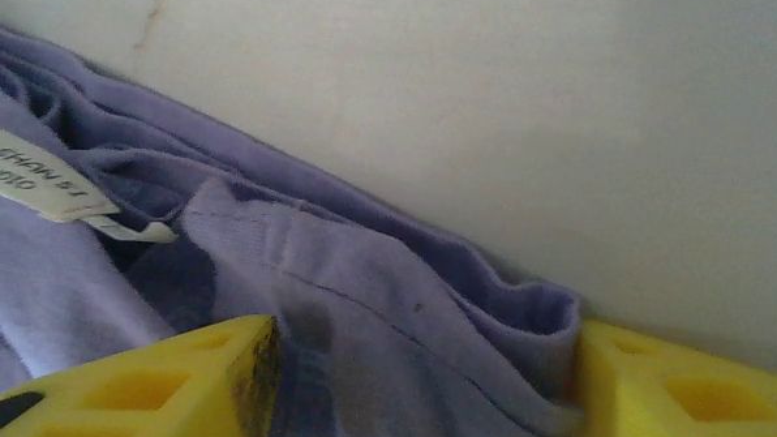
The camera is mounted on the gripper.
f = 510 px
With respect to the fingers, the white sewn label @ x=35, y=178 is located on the left.
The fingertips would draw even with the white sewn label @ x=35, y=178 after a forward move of 0.019 metres.
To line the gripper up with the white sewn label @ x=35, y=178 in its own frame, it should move 0.078 metres to the left and 0.023 metres up.
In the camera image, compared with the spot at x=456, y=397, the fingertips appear higher.
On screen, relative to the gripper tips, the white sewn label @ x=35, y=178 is higher.
